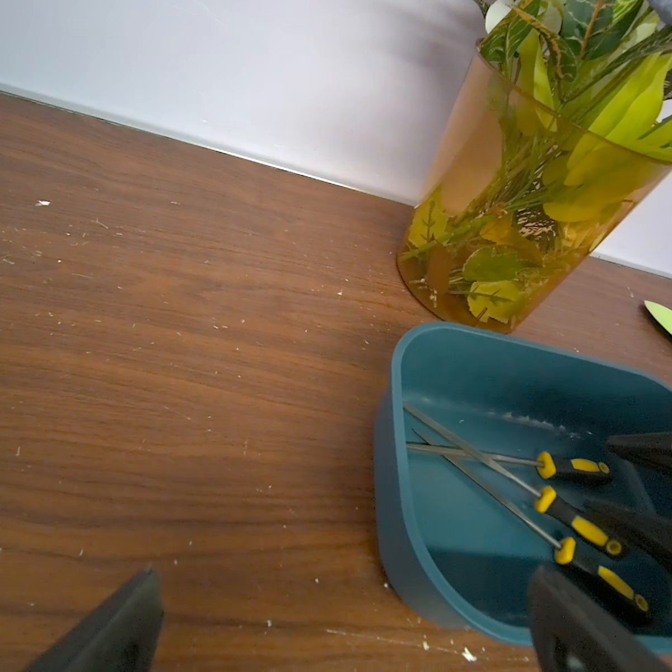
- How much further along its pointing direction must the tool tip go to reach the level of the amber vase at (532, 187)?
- Only counting the approach direction, the amber vase at (532, 187) is forward of the fingertip plane by 0.234m.
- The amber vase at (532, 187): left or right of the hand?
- In the photo, the amber vase at (532, 187) is found to the right of the gripper.
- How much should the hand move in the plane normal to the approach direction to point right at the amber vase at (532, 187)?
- The in-plane displacement from the gripper axis to the amber vase at (532, 187) amounts to 0.138m right and 0.072m up.
